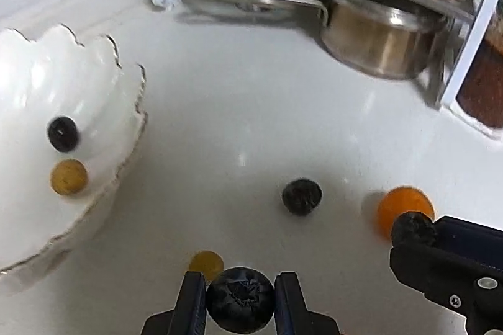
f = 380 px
If the dark berry at [242, 295] were perfectly sharp in this shot, would any blur on the orange at [400, 200] come from it being in front of the focus or behind the focus? -> behind the focus
Which direction, as seen by the camera, would carry the orange at [400, 200] toward the dark berry at [242, 295] rather than away from it: right or left? -> left
With +z pointing forward from the camera, does the dark berry at [242, 295] have the lesser z coordinate compared with the orange at [400, 200]? -> yes
If the dark berry at [242, 295] were turned to face toward the orange at [400, 200], which way would it face in the image, right or left? -> right
